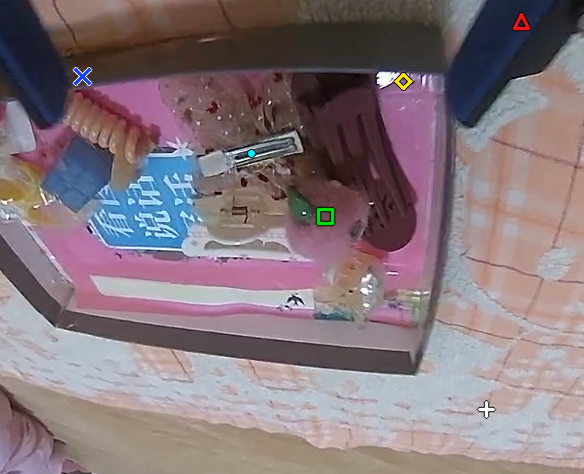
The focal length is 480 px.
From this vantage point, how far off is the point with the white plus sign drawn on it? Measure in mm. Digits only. 421
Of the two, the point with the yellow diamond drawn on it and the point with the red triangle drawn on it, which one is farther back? point with the yellow diamond drawn on it
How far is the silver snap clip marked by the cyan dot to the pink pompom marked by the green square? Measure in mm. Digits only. 41
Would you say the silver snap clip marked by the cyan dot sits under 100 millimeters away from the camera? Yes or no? no
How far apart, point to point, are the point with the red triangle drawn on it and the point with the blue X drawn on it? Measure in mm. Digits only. 168
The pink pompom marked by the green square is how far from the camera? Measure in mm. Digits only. 195
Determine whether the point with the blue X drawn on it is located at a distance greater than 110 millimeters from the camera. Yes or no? yes
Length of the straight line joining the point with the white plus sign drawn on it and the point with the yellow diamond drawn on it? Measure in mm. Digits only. 356
